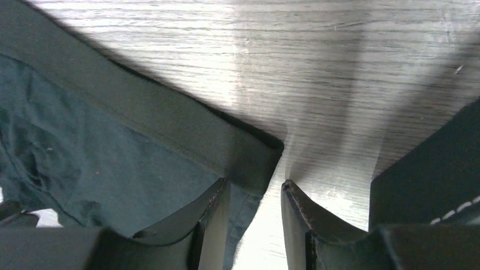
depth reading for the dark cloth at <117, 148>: 7.1 in
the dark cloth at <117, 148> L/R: Left
